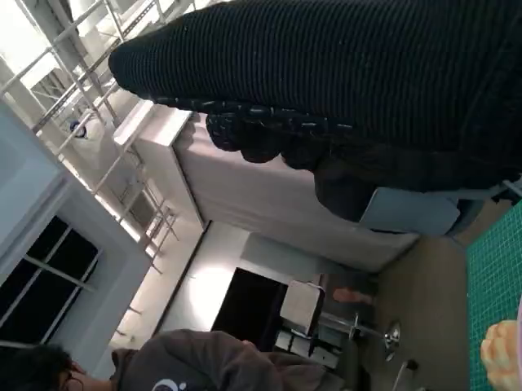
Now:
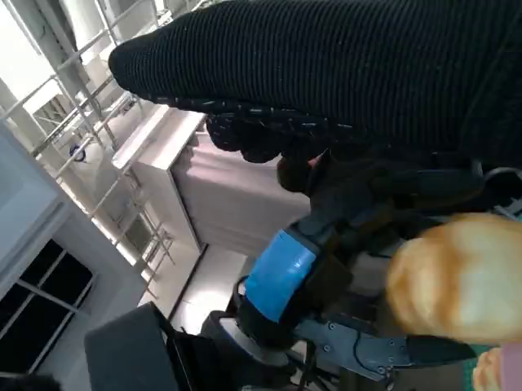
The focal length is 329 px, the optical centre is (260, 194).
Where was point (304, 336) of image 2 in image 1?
moved
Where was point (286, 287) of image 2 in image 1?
moved
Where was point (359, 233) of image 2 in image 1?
moved
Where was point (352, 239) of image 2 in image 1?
moved
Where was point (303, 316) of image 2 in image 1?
moved
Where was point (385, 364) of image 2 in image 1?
moved
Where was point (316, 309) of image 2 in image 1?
moved
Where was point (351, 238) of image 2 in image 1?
moved
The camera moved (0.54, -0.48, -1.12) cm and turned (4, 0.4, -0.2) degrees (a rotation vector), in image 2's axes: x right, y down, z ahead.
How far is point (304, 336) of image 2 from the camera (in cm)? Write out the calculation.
Match in image 1: it moved, so can't triangulate
Depth ~ 18.2 cm
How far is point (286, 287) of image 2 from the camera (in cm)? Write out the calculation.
Match in image 1: it moved, so can't triangulate
Depth ~ 16.4 cm
